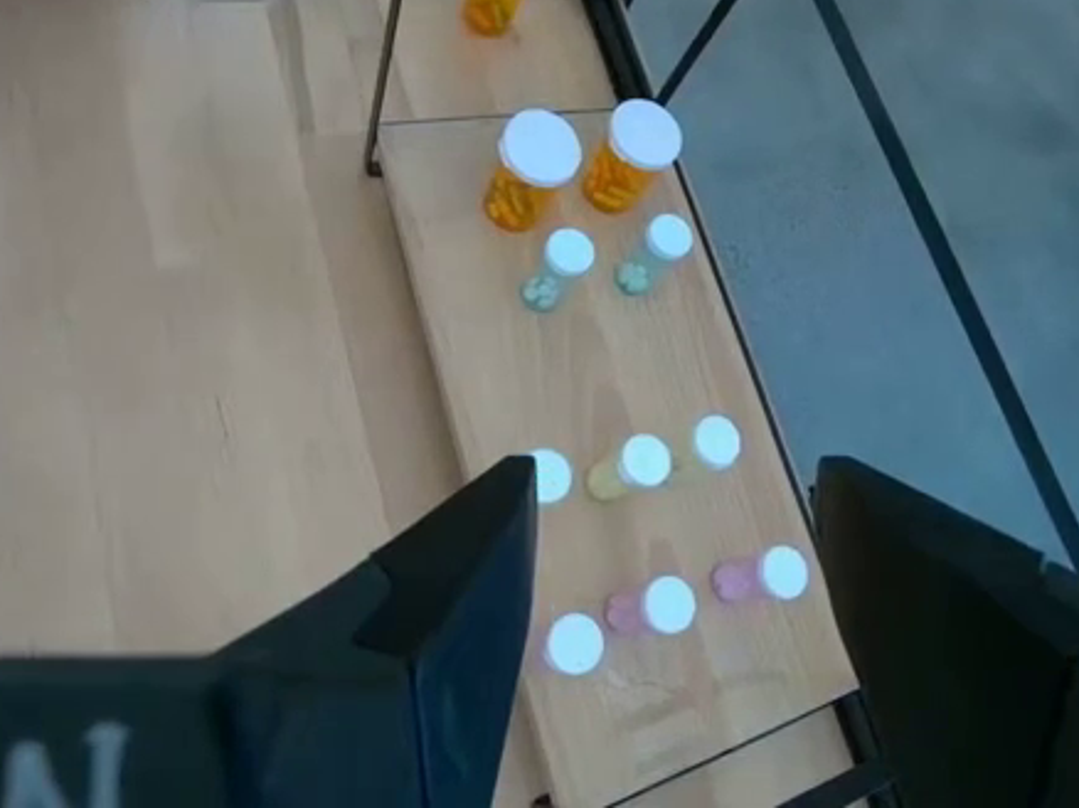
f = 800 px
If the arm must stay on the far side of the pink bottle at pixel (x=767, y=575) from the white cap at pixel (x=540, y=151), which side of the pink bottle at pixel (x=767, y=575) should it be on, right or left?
right
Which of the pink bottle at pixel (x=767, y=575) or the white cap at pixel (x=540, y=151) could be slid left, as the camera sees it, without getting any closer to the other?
the white cap
